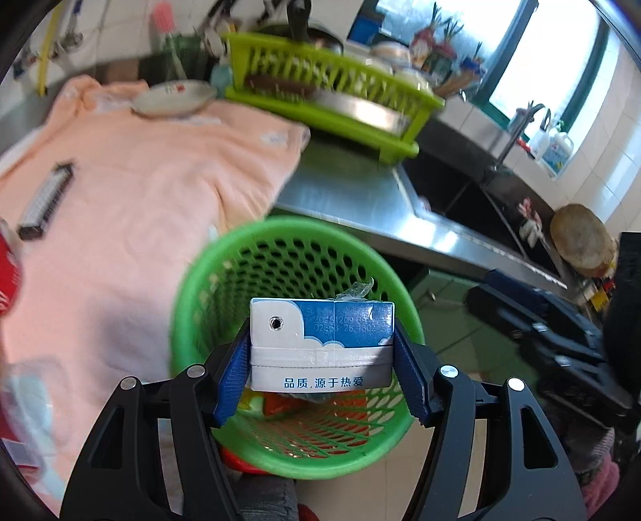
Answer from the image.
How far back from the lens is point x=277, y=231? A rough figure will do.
27 centimeters
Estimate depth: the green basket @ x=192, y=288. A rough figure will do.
19 centimeters
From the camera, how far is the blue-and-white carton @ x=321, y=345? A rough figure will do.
10 centimeters
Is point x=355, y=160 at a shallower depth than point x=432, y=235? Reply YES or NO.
NO
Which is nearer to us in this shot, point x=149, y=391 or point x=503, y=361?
point x=149, y=391
